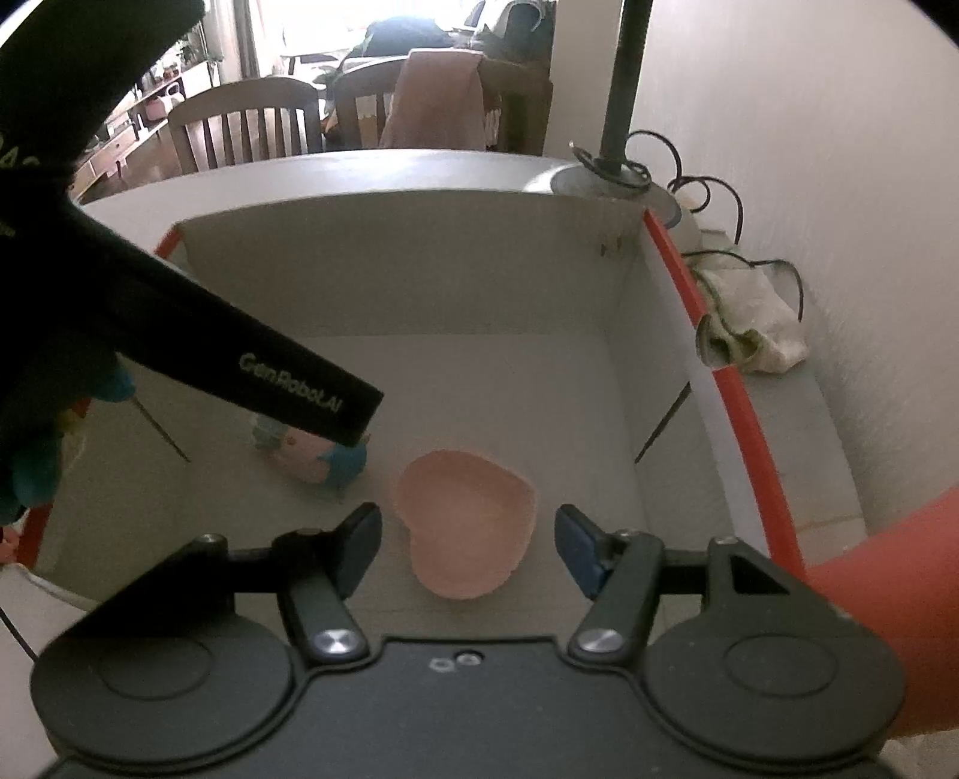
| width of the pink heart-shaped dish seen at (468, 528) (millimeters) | 66 |
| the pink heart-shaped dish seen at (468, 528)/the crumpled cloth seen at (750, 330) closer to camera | pink heart-shaped dish |
